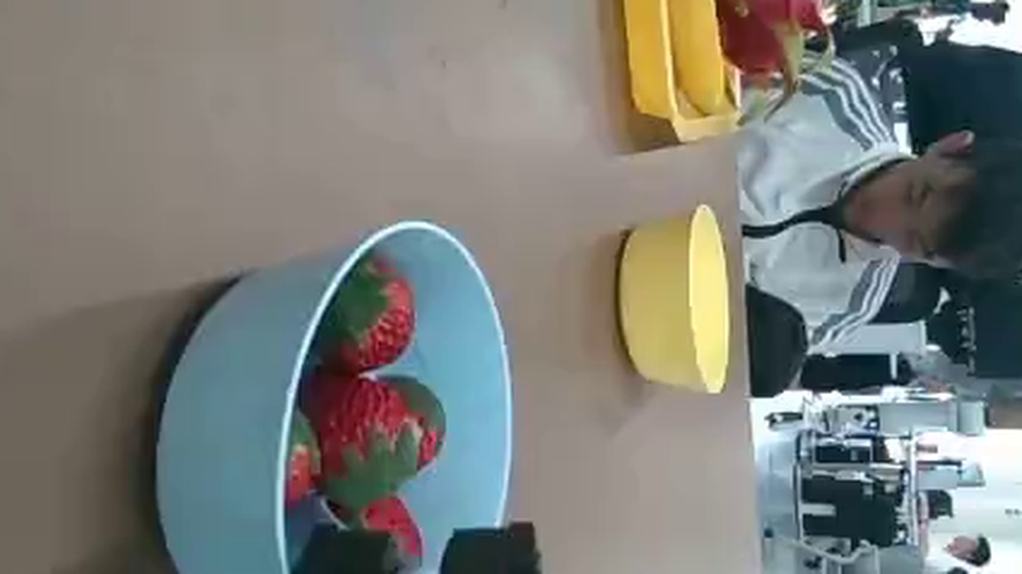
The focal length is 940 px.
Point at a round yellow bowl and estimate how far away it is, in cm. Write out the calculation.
Pixel: (673, 302)
Endpoints: (668, 217), (677, 385)
Size in pixels = sqrt((677 - 668)**2 + (385 - 217)**2) = 168 px
True size ~ 10.2 cm
Depth = focal length * true size / size in pixels = 940 * 10.2 / 168 = 57.1 cm
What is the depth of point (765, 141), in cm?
137.8
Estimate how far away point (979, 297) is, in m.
2.223
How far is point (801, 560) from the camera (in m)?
5.611
